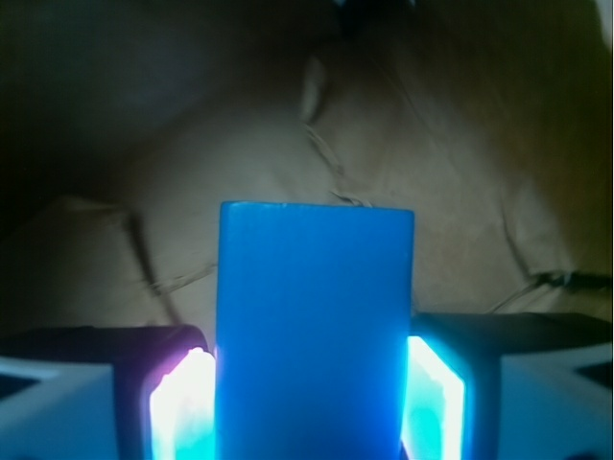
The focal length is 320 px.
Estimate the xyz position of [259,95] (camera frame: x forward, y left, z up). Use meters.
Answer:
(0.164, 0.017, 0.073)

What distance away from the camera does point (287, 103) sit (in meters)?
0.17

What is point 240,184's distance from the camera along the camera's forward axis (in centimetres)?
16.2

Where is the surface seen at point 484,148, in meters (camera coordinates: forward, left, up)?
(0.157, -0.099, 0.044)

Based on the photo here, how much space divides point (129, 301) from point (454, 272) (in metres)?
0.16

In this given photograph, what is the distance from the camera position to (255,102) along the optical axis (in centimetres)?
16.4

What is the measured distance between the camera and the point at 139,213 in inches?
6.50

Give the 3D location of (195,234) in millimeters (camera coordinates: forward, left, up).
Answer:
(161, 49, 0)

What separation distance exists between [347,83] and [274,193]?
70 millimetres

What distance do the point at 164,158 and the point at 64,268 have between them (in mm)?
79

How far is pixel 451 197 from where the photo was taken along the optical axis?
0.511 ft

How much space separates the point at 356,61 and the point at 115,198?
0.15 m

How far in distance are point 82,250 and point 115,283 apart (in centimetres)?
2.7

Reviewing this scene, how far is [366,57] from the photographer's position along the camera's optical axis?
6.50 inches

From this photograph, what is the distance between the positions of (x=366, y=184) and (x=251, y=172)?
0.192 ft

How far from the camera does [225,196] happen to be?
0.533 ft

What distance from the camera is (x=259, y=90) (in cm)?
16.4

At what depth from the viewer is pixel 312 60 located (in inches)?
6.56
